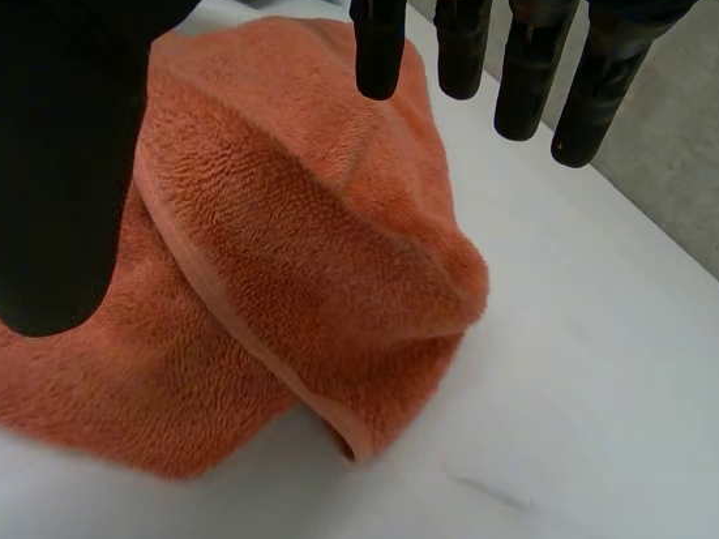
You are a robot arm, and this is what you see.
Relative to the spot at pixel 125,465, the spot at pixel 711,153 is further back by 406 millimeters.
From the camera, the spot at pixel 630,304 is more distant than the spot at pixel 397,426 by 198 millimeters.
The straight-line distance between the spot at pixel 125,465 and the spot at pixel 397,426 is 102 millimeters.
The range from the camera to the spot at pixel 253,533 is 161 millimeters.
Straight-line distance, the spot at pixel 630,304 to the spot at pixel 711,153: 278 millimeters.
The range from the camera to the spot at pixel 653,294 is 446 millimeters.
From the lens, the spot at pixel 386,533 is about 181 millimeters away.
